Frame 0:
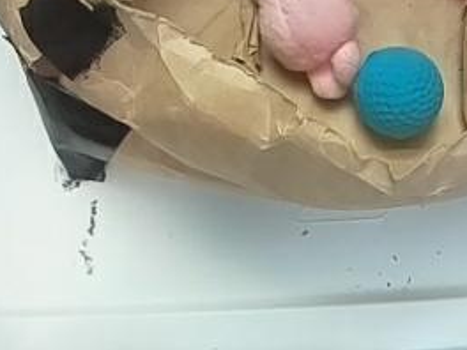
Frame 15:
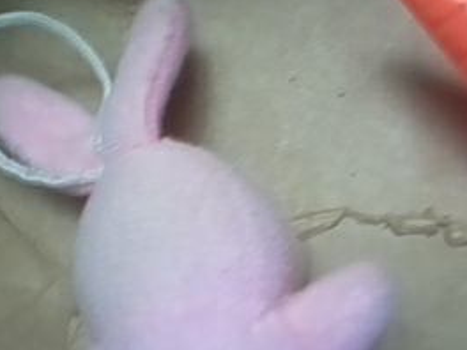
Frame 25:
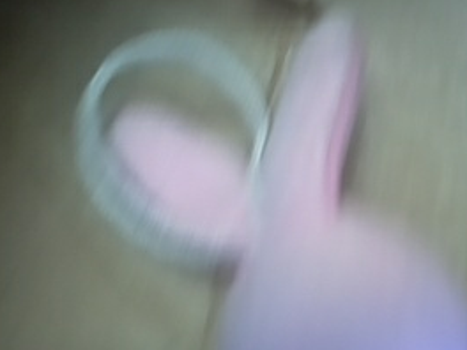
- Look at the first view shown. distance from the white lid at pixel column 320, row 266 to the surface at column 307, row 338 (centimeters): 4
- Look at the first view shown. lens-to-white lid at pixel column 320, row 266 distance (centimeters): 28
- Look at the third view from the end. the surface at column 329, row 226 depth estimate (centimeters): 28
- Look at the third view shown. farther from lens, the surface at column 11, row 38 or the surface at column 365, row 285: surface at column 11, row 38
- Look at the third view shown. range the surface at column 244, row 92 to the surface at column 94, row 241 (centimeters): 4
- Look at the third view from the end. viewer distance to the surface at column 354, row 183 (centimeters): 17
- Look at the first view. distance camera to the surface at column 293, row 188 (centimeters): 18
